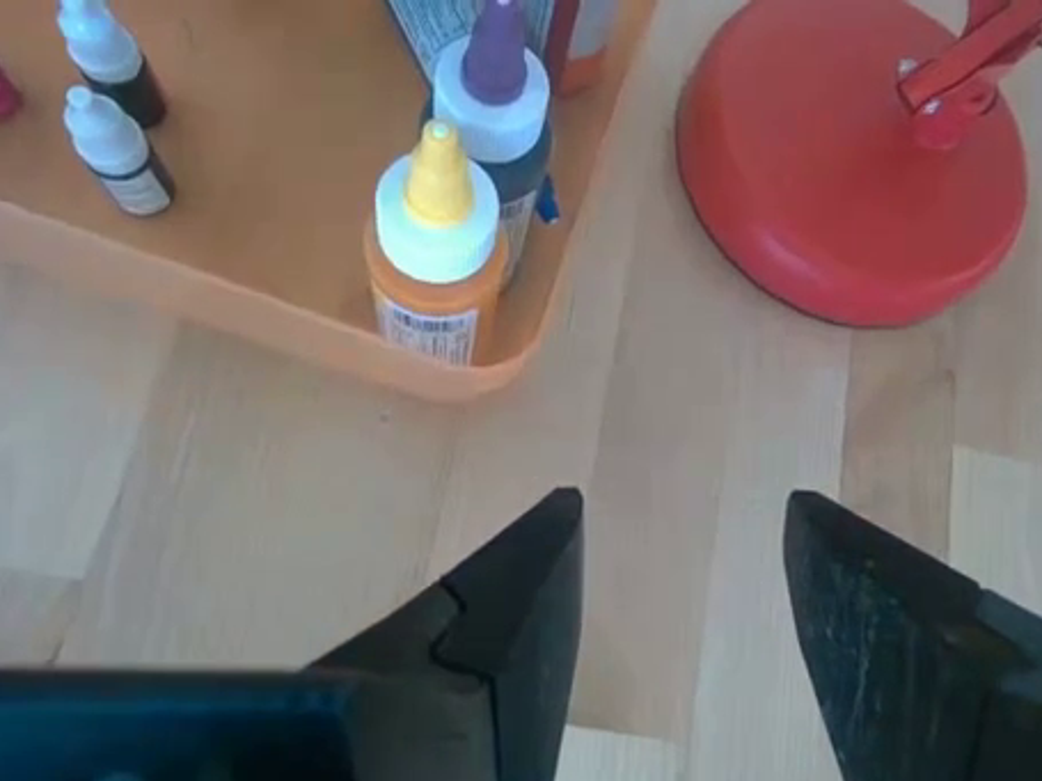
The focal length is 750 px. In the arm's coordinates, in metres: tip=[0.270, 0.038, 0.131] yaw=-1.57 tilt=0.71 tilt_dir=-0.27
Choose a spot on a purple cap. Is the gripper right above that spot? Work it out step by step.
Purple cap: at (493, 69)
Going straight down, the gripper lands at: (546, 602)
Offset right in the image ≈ -0.031 m
Offset up in the image ≈ 0.107 m
Image right, in the arm's axes = (cos(yaw), sin(yaw)) = (cos(-1.57), sin(-1.57)) = (0.001, -1.000)
Image up, in the arm's axes = (-sin(yaw), cos(yaw)) = (1.000, 0.001)
Move = offset right * image right + offset up * image up = -0.031 * (0.001, -1.000) + 0.107 * (1.000, 0.001) = (0.107, 0.031) m
Goal = tip + move = (0.270, 0.038) + (0.107, 0.031) = (0.377, 0.069) m
Distance to move = sqrt(0.107^2 + 0.031^2) = 0.111 m
Lined up (within 0.02 m)? 0.111 >= 0.02, so no
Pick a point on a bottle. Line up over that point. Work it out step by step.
Bottle: at (433, 237)
Going straight down, the gripper lands at: (546, 602)
Offset right in the image ≈ -0.041 m
Offset up in the image ≈ 0.069 m
Image right, in the arm's axes = (cos(yaw), sin(yaw)) = (cos(-1.57), sin(-1.57)) = (0.001, -1.000)
Image up, in the arm's axes = (-sin(yaw), cos(yaw)) = (1.000, 0.001)
Move = offset right * image right + offset up * image up = -0.041 * (0.001, -1.000) + 0.069 * (1.000, 0.001) = (0.069, 0.041) m
Goal = tip + move = (0.270, 0.038) + (0.069, 0.041) = (0.339, 0.079) m
Distance to move = sqrt(0.069^2 + 0.041^2) = 0.080 m
Lined up before moving (within 0.02 m)? 0.080 >= 0.02, so no
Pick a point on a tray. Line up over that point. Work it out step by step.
Tray: at (289, 79)
Going straight down, the gripper lands at: (546, 602)
Offset right in the image ≈ -0.100 m
Offset up in the image ≈ 0.180 m
Image right, in the arm's axes = (cos(yaw), sin(yaw)) = (cos(-1.57), sin(-1.57)) = (0.001, -1.000)
Image up, in the arm's axes = (-sin(yaw), cos(yaw)) = (1.000, 0.001)
Move = offset right * image right + offset up * image up = -0.100 * (0.001, -1.000) + 0.180 * (1.000, 0.001) = (0.180, 0.100) m
Goal = tip + move = (0.270, 0.038) + (0.180, 0.100) = (0.450, 0.138) m
Distance to move = sqrt(0.180^2 + 0.100^2) = 0.206 m
Lined up before moving (within 0.02 m)? 0.206 >= 0.02, so no
